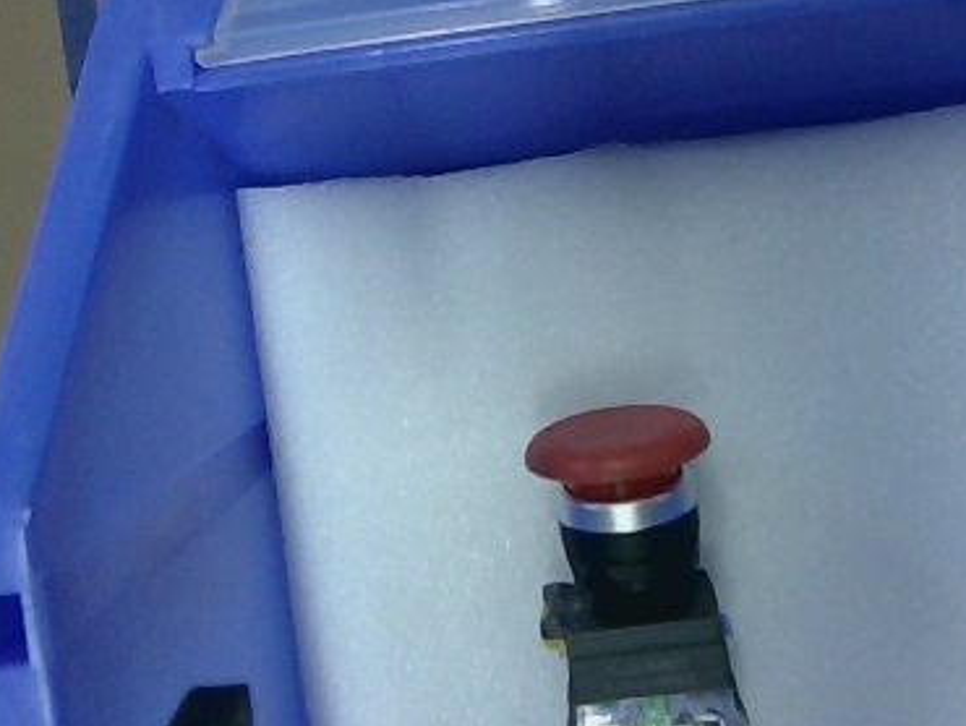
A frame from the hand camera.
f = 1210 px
- In the real world, how long is the red-capped button? A rough figure will do. Answer in a sentence.
- Judging from the image, the red-capped button is about 35 mm long.
- How far away from the viewer does the red-capped button sit? A rough figure will do. Answer in a sentence.
- Judging by eye, the red-capped button is 237 mm from the camera.
